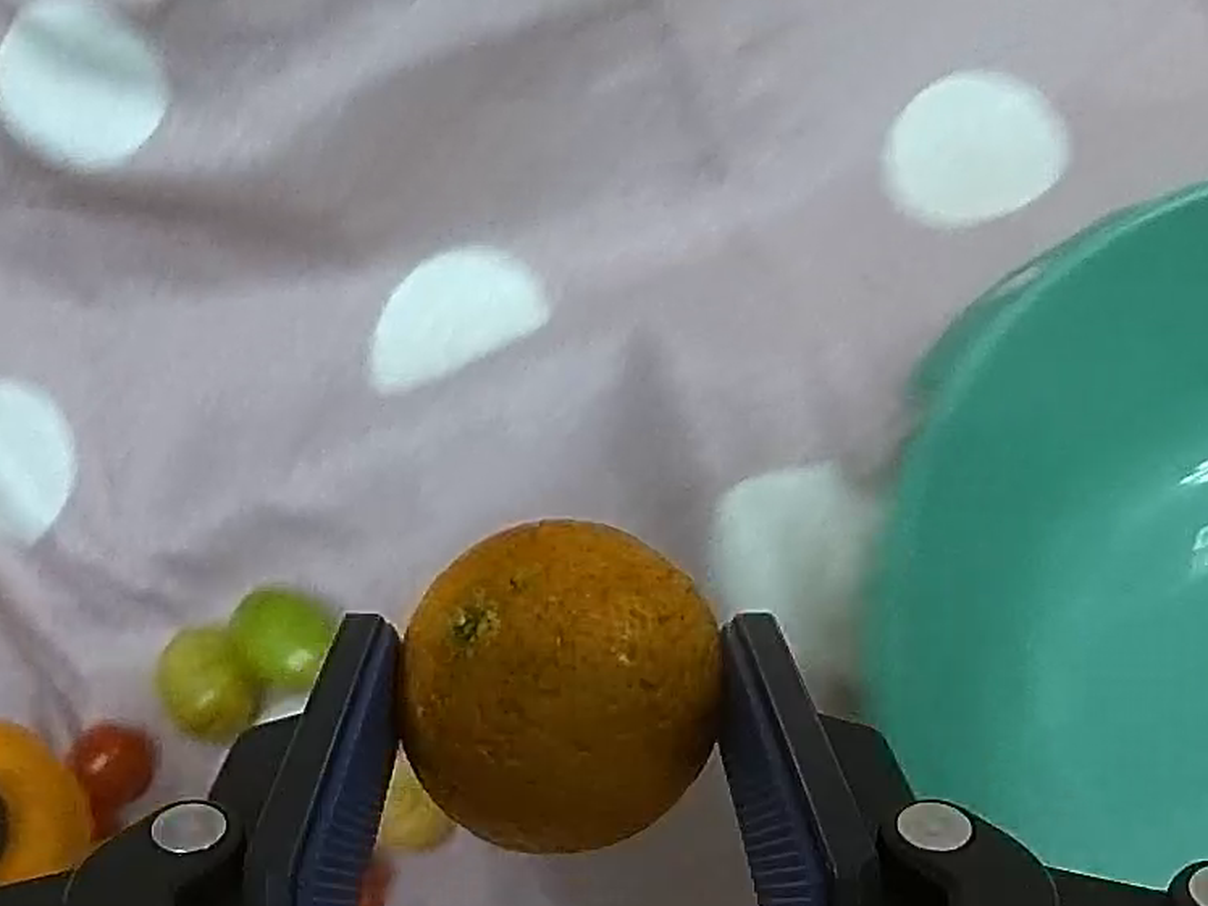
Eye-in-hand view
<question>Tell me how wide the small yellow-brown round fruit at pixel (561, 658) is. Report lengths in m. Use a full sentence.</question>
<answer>For the small yellow-brown round fruit at pixel (561, 658), the width is 0.036 m.</answer>
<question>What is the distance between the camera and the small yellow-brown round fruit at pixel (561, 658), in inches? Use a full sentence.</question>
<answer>From the viewpoint of this photo, the small yellow-brown round fruit at pixel (561, 658) is 4.0 in away.</answer>
